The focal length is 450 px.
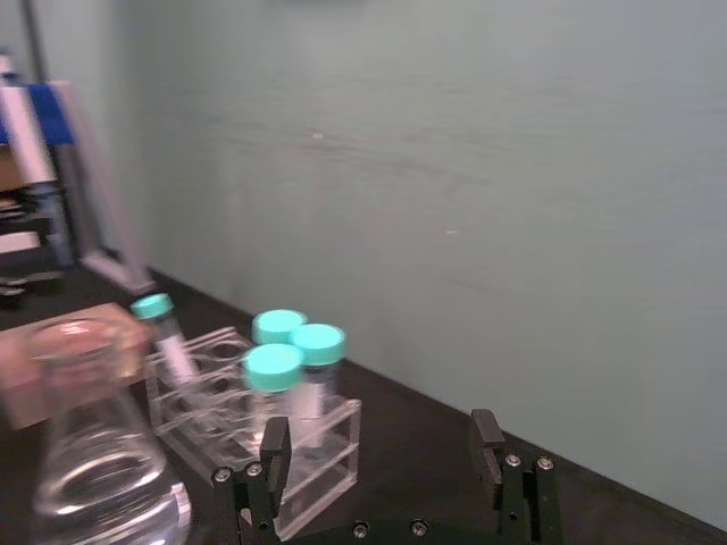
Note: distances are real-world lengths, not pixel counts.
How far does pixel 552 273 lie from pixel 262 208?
662mm

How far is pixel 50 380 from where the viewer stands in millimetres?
213

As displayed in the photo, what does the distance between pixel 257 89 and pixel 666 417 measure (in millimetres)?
961

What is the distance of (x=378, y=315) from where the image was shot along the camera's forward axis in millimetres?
937

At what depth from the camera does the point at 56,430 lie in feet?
0.76

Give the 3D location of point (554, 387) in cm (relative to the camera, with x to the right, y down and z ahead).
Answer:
(32.4, 19.2, 74.7)

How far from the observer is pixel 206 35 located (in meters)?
1.01

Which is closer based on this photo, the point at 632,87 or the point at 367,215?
the point at 632,87

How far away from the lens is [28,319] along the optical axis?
0.54 metres

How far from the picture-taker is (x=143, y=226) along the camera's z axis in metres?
1.45

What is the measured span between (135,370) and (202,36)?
884 millimetres

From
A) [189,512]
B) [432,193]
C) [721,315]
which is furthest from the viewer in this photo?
[432,193]

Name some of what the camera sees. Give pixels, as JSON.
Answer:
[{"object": "rack", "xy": [256, 427]}]

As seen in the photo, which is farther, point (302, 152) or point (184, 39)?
point (184, 39)

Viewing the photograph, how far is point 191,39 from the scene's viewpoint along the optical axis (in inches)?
41.19

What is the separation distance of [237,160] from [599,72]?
2.546ft

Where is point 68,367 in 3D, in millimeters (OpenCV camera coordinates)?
(-138, 44, 209)

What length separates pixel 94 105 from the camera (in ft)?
4.61
